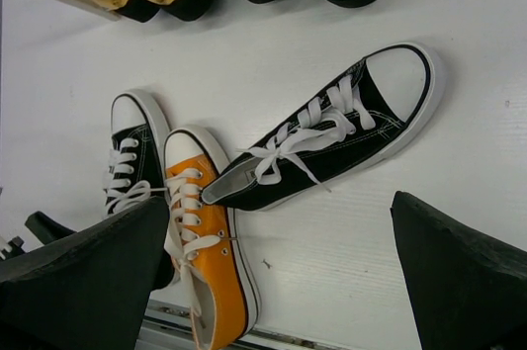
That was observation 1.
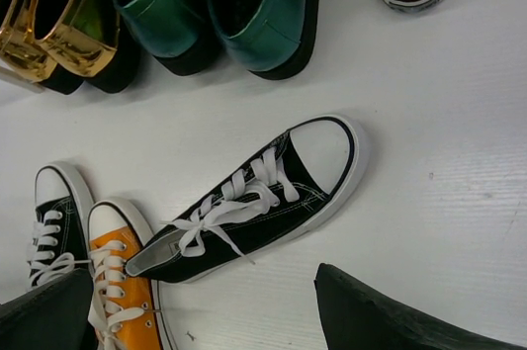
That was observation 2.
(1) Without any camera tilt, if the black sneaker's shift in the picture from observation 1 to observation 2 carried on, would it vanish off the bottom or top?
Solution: Bottom
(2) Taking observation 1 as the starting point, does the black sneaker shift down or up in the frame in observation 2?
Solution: Down
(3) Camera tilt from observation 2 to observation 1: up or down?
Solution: Down
